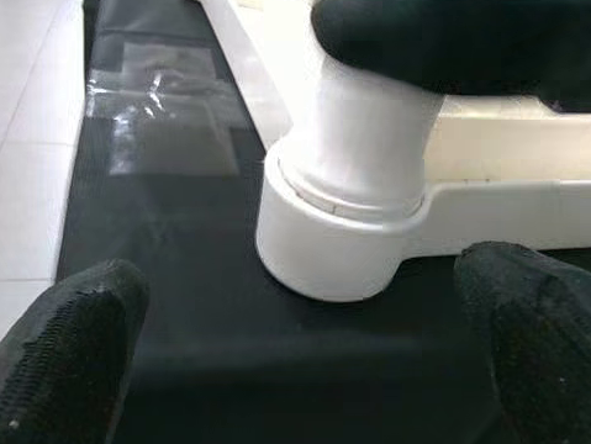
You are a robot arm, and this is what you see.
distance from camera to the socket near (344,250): 15.3 cm
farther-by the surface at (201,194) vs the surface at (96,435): 13.1 cm
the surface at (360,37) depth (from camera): 7.5 cm
